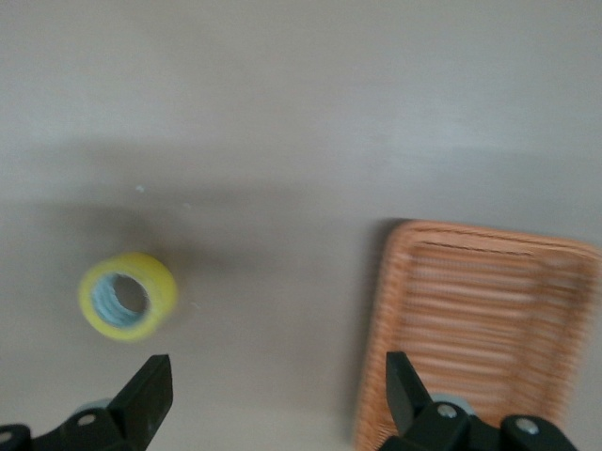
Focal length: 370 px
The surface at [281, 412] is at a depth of 53.0 cm.
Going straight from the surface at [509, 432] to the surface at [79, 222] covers 54.6 cm.
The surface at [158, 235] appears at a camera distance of 49.5 cm.
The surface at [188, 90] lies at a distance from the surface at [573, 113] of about 47.6 cm.
